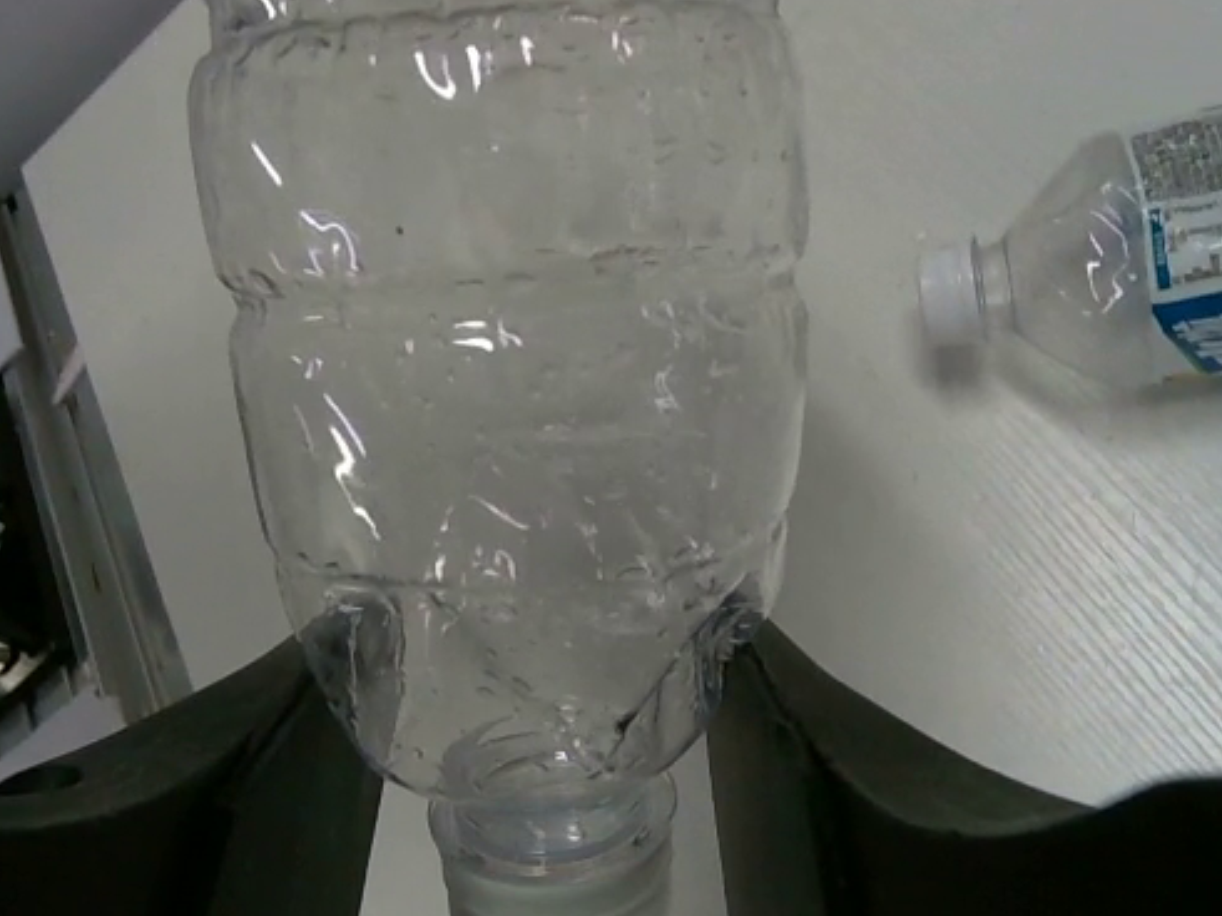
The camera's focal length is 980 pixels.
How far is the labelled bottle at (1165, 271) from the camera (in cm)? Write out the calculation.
Physical span ≈ 6.8 cm
Edge pixels: (1148, 128), (1178, 378)
Span in the image = √((1178 − 1148)² + (378 − 128)²) = 252 px
Depth = focal length × physical span ÷ span in the image = 980 × 6.8 ÷ 252 = 26.4 cm
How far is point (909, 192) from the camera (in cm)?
35.3
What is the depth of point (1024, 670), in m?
0.29
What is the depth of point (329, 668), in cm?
10.9
